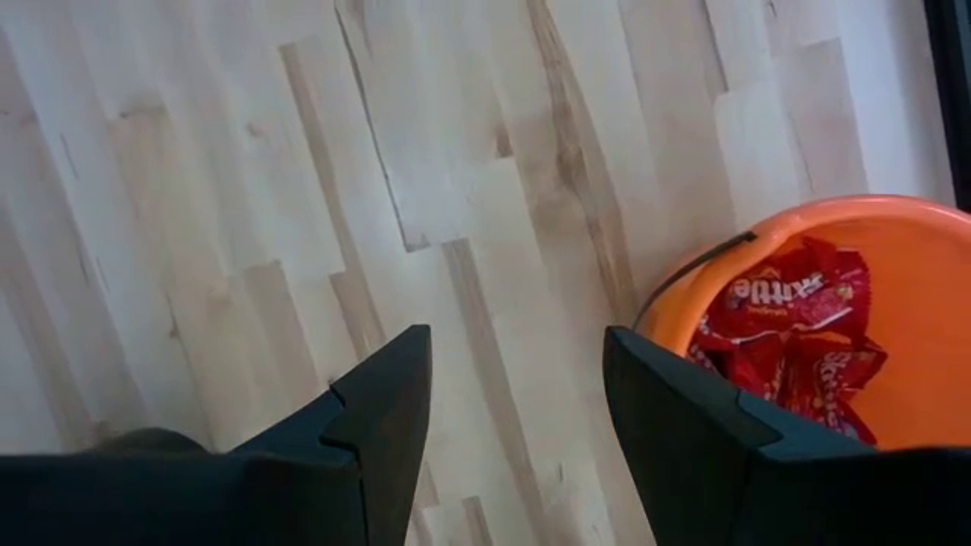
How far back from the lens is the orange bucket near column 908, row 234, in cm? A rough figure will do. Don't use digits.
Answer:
twenty-one centimetres
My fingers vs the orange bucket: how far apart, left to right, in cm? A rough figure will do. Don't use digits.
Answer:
seventeen centimetres right
